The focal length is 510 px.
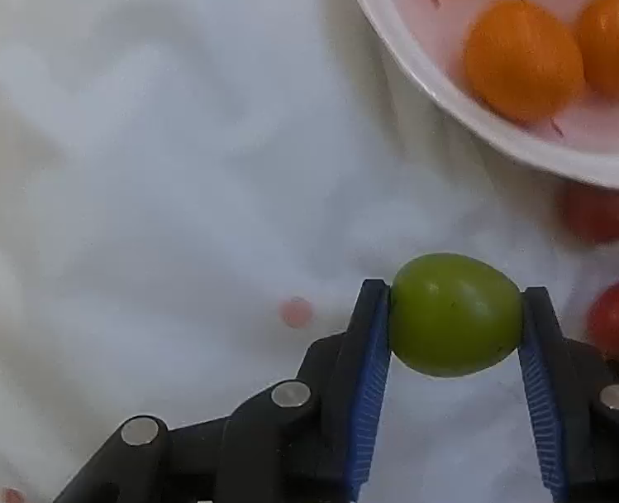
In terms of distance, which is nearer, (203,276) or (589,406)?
(589,406)

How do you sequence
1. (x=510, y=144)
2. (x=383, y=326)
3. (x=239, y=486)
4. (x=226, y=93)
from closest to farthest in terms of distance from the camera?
(x=239, y=486), (x=383, y=326), (x=510, y=144), (x=226, y=93)

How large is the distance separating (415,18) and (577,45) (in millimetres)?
63

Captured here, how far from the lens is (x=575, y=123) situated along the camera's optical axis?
0.169 meters

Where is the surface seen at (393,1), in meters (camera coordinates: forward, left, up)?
(0.163, -0.027, 0.088)

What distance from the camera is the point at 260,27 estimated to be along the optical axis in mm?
171

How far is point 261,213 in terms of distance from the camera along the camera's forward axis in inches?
6.55

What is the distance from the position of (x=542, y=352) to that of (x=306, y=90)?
12.0cm

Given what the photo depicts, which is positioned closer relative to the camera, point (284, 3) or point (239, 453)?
point (239, 453)

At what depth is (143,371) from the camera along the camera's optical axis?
0.154 meters

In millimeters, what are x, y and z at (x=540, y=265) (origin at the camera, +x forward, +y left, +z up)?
(168, -81, -6)

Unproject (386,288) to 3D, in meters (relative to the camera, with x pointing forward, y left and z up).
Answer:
(0.118, -0.018, -0.009)

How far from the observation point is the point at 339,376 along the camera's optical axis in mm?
91

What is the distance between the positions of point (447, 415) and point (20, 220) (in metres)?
0.162

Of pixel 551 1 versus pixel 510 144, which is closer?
pixel 510 144

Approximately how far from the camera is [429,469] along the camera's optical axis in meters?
0.155

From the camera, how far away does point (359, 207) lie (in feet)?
0.553

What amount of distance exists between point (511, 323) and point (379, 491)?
0.080 meters

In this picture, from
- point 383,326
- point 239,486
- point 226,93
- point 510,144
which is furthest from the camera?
point 226,93

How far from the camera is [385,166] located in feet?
0.556

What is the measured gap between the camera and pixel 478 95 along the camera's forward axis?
0.542 feet

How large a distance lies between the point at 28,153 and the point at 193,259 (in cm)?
7.4

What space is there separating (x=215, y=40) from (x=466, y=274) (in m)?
0.121
